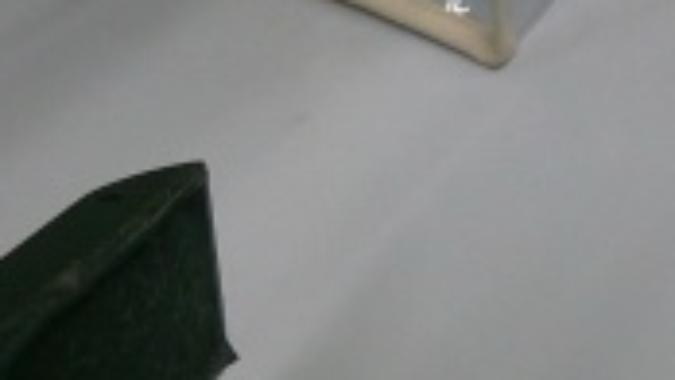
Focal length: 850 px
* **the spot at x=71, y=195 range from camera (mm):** 253
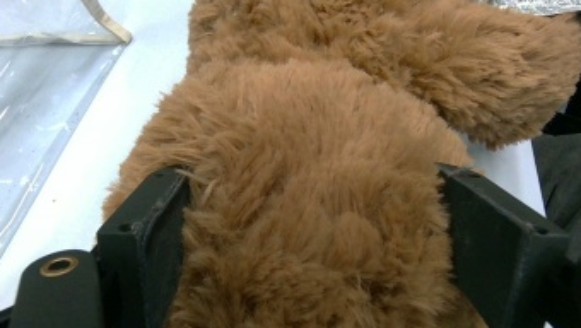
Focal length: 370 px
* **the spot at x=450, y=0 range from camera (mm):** 139
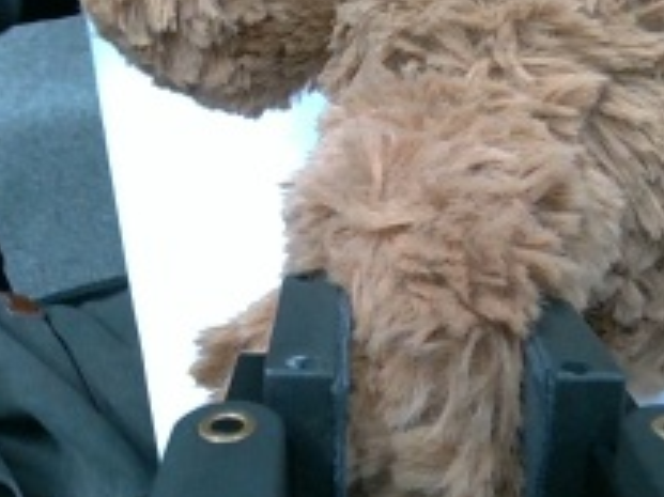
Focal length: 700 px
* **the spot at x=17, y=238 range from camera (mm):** 1207
